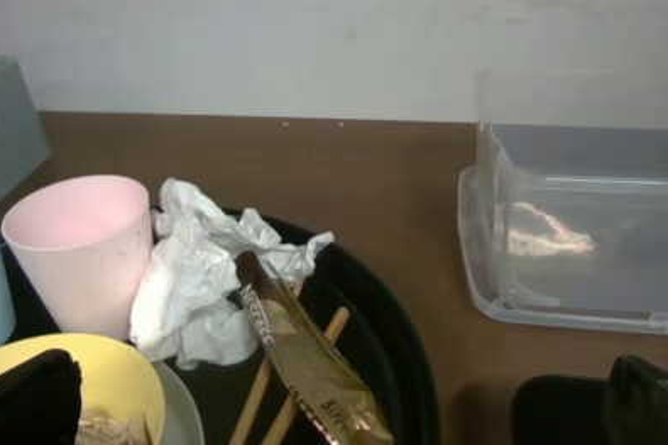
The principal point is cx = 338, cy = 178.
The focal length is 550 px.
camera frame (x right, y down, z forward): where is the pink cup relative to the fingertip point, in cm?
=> [-15.9, -0.6, 24.0]
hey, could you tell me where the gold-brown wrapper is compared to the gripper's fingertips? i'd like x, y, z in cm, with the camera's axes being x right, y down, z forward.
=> [-0.4, 6.8, 17.2]
